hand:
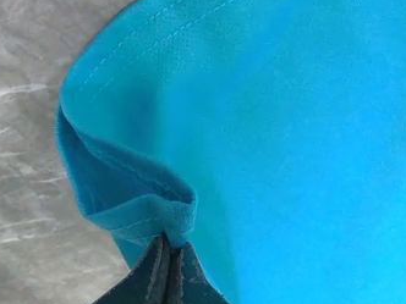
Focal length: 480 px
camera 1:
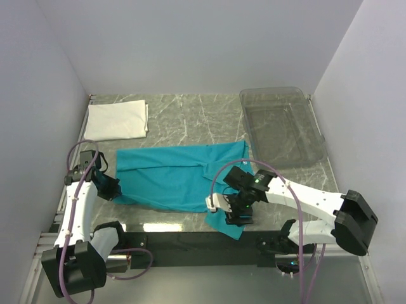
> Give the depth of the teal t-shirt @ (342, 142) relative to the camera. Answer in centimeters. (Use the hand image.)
22.9
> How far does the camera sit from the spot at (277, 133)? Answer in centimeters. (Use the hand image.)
21.7
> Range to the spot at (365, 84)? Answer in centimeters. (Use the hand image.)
21.3
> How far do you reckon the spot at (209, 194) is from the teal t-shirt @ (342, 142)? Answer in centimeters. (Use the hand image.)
6.8
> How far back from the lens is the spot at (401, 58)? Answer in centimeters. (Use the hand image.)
21.0
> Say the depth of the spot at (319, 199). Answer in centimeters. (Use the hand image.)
24.7
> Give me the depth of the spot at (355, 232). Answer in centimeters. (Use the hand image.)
26.9
